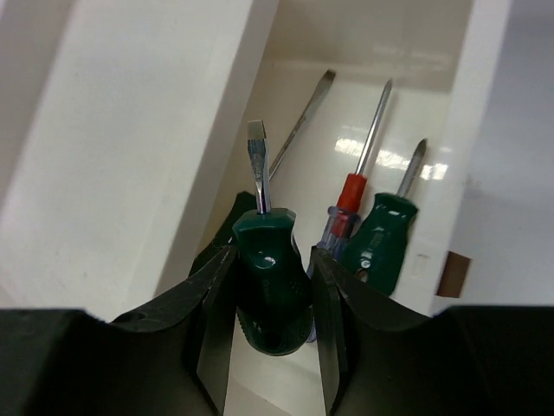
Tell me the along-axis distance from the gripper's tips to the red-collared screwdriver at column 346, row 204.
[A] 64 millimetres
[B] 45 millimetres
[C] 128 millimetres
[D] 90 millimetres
[B] 45 millimetres
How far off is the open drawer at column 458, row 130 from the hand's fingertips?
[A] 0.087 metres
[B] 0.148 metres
[A] 0.087 metres
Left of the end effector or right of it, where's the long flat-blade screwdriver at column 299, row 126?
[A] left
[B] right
[B] right
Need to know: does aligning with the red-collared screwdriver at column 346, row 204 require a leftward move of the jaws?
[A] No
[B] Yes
[A] No
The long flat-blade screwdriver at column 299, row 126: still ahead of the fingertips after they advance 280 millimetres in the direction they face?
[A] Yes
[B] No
[B] No
